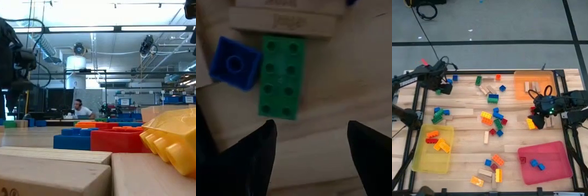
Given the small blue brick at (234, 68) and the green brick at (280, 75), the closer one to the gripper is the green brick.
